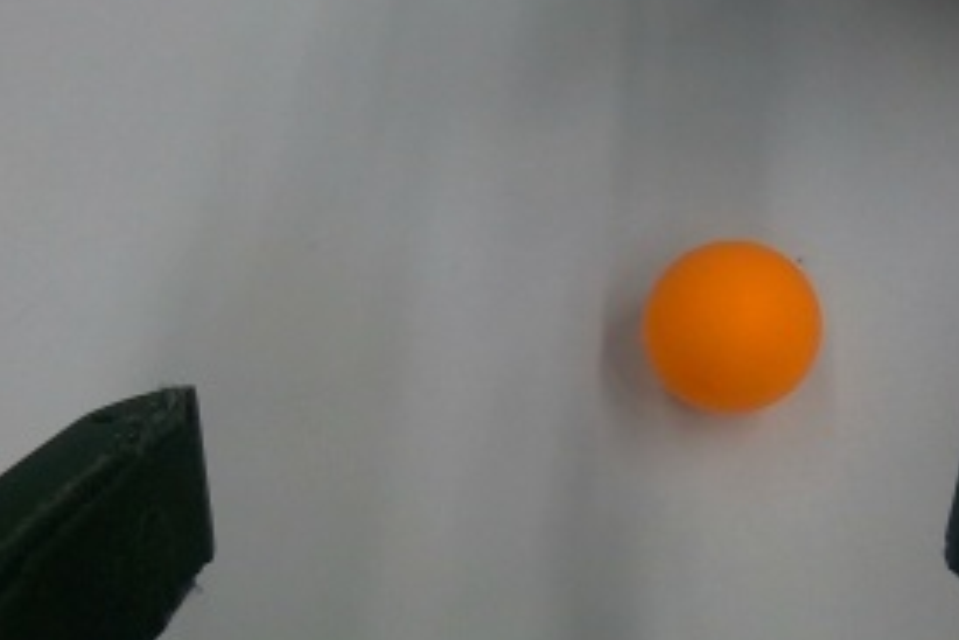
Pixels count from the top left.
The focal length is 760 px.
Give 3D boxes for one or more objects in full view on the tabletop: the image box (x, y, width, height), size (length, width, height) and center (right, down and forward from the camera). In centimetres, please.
1. orange ball: [644, 241, 178, 172], [3.6, 3.6, 3.6], [5.7, 0.6, 17.8] cm

